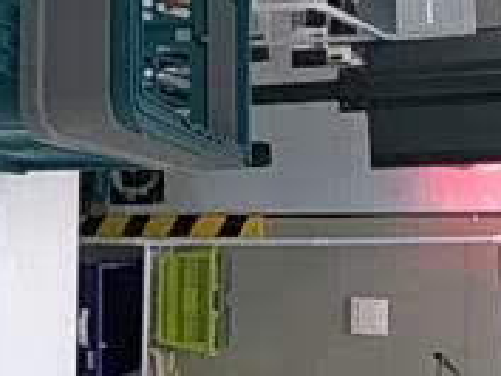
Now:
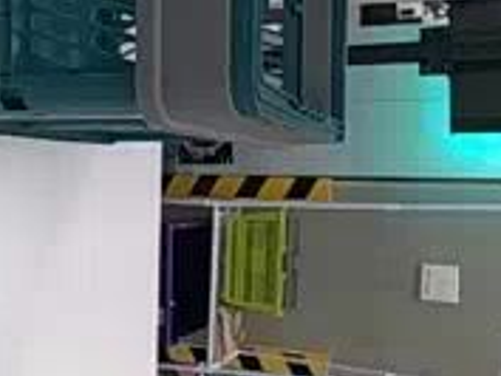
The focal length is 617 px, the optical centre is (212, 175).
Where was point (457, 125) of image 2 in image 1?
[376, 160]
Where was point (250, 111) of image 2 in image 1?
[130, 122]
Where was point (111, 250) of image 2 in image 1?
[24, 281]
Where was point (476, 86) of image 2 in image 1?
[392, 122]
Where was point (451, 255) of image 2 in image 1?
[379, 288]
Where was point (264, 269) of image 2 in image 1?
[196, 308]
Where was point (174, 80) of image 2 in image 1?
[57, 93]
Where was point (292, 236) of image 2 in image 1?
[224, 272]
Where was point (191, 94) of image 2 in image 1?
[73, 106]
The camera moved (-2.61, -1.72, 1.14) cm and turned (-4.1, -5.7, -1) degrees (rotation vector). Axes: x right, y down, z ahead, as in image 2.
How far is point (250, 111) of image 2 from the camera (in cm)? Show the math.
Match in image 1: (130, 122)
Lens distortion: small
With the camera's turn undone = (130, 122) rotated by (4.1, 5.7, 1) degrees = (193, 77)
Shift in x = 193 − 250 = -57 px
Pixels from centre = 193 − 212 = -19 px
Depth = (focal length × move right − pixels from centre × move ahead) / shift = (617 × (-2.61) − (-19) × 1.14) / (-57) = (-1610.37 − (-21.66)) / (-57) = -1588.71 / (-57) = 27.9 cm
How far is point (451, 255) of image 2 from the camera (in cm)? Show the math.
Match in image 1: (379, 288)
Lens distortion: small
With the camera's turn undone = (379, 288) rotated by (4.1, 5.7, 1) degrees = (443, 249)
Shift in x = 443 − 451 = -8 px, too small to triangulate
Depth ≈ 210.3 cm
